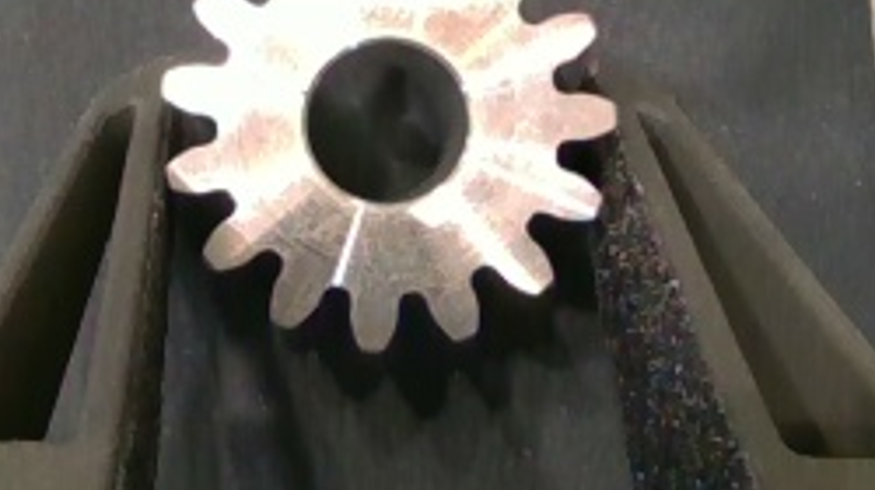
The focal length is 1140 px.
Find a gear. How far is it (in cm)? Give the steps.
Position in the image: (393, 113)
Edge pixels: (219, 135), (609, 106)
Span in pixels = √((609 − 219)² + (135 − 106)²) = 391 px
Physical span ≈ 3.9 cm
Depth = focal length × physical span ÷ span in pixels = 1140 × 3.9 ÷ 391 = 11.4 cm
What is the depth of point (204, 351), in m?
0.129
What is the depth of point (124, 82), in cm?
12.6
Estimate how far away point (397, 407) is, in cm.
12.8
